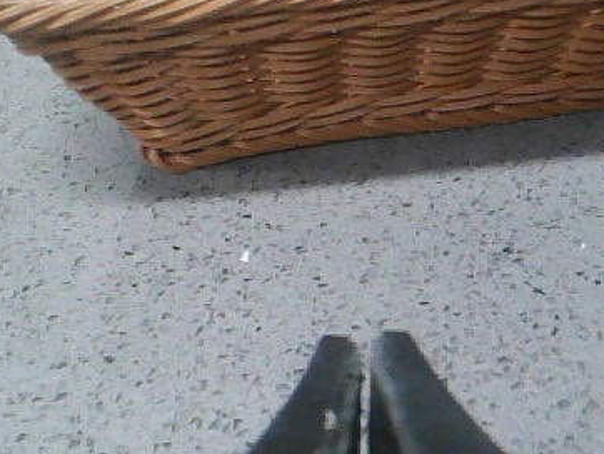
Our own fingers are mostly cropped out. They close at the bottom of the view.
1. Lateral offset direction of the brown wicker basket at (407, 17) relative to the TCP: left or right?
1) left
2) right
2
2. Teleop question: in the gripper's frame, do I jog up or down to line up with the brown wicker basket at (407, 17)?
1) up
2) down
1
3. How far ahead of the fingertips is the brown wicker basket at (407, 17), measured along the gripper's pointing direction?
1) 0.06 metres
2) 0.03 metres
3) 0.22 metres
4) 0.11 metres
4
